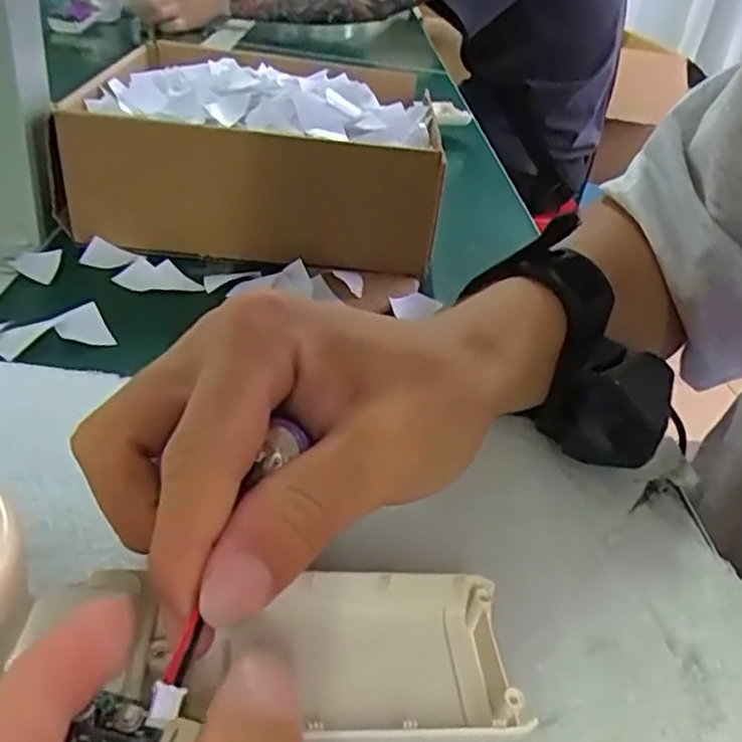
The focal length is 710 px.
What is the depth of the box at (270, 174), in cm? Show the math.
Edges: (53, 129), (445, 172)
Real size ≈ 25.6 cm
Size in the image = √((445 - 53)² + (172 - 129)²) = 394 px
Distance from the camera = focal length · real size / size in the image = 710 · 25.6 / 394 = 46.1 cm
